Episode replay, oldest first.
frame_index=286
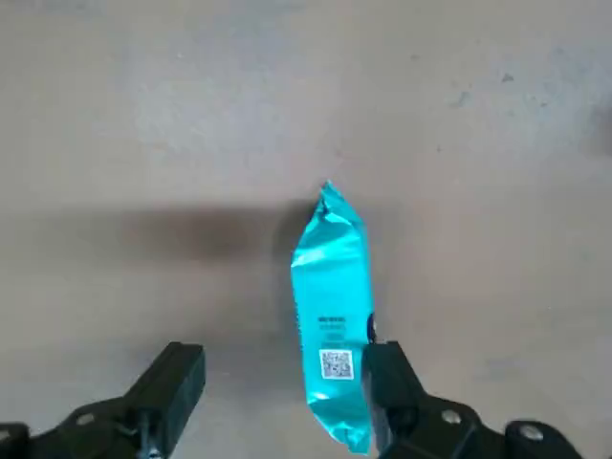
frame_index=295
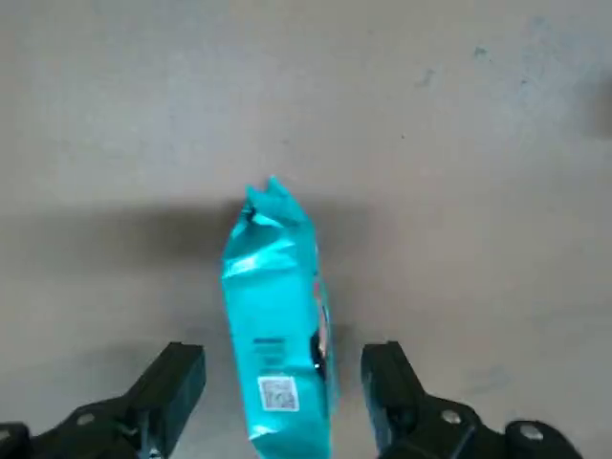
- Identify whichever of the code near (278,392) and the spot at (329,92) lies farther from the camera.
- the spot at (329,92)
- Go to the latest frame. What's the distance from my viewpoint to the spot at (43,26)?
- approximately 144 mm
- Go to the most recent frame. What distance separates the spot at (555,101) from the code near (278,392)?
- approximately 214 mm
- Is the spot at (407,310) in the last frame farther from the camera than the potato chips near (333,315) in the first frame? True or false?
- true
